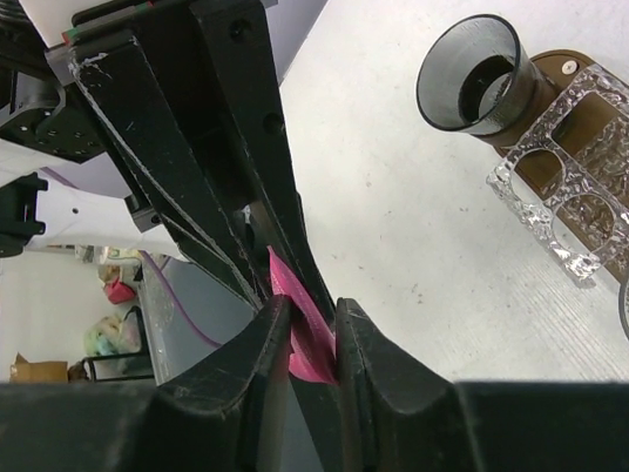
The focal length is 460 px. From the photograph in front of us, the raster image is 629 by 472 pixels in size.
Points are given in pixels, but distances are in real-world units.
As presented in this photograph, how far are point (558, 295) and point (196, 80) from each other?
0.349 metres

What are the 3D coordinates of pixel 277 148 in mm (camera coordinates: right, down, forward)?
(-13, -31, 168)

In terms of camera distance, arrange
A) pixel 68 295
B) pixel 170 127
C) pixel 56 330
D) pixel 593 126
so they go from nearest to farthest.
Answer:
1. pixel 170 127
2. pixel 593 126
3. pixel 56 330
4. pixel 68 295

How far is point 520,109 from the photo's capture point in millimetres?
319

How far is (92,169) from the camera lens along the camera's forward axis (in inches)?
31.22

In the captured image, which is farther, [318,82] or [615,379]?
[318,82]

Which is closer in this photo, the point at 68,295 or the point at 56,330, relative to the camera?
the point at 56,330

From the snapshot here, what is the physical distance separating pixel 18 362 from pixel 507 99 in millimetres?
2683

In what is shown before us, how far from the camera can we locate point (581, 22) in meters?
0.397

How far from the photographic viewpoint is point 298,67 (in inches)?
28.87

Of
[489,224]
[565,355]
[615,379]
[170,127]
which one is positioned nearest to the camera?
[170,127]

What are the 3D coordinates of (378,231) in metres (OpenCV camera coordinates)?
(0.078, -0.005, 0.559)

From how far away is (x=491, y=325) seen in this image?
0.431m

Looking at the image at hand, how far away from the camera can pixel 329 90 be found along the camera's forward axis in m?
0.666

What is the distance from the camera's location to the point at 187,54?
158 mm

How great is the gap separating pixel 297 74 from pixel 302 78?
0.051 feet

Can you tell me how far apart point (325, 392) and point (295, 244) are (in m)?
0.469

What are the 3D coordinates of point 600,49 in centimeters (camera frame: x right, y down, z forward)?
(23.9, -15.6, 38.3)

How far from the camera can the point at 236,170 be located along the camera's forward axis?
0.188m

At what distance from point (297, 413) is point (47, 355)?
231.5cm

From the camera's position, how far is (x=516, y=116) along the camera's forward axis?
323mm

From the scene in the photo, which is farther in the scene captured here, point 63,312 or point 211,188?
point 63,312

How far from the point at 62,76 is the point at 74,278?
299.0cm
